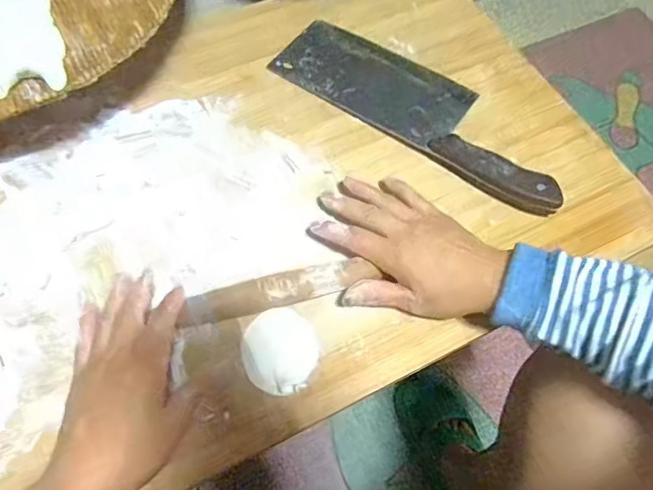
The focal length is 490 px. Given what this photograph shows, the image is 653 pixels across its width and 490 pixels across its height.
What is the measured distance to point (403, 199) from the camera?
0.439 m

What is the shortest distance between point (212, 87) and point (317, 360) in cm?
30.8

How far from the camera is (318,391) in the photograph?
38.0cm

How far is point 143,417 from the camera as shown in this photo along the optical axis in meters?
0.306

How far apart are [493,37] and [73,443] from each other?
0.562m

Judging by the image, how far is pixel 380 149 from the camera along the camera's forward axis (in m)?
0.482

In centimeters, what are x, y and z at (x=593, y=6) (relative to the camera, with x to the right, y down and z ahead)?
(74.1, -66.2, 138.9)

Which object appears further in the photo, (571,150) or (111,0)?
(571,150)

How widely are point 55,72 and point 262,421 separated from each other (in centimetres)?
32.3

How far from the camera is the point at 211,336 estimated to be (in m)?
0.393

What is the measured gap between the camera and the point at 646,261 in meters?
0.989

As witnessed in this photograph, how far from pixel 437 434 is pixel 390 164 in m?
0.531

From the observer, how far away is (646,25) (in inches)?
51.38

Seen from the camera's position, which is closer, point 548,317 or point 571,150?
point 548,317

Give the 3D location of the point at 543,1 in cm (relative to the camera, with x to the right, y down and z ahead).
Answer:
(59.6, -66.7, 137.0)

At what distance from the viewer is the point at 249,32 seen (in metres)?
0.562

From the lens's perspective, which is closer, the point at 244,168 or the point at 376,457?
the point at 244,168

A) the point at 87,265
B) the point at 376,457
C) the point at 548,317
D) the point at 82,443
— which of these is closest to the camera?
the point at 82,443

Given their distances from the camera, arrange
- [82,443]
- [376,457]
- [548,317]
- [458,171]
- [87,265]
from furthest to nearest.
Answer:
1. [376,457]
2. [458,171]
3. [87,265]
4. [548,317]
5. [82,443]

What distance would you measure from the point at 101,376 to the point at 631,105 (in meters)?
1.308

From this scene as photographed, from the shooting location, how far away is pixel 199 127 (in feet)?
1.614

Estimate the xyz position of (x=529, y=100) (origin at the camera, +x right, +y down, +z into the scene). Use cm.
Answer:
(21.8, -15.6, 53.7)

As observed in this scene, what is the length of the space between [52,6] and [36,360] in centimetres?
30.9
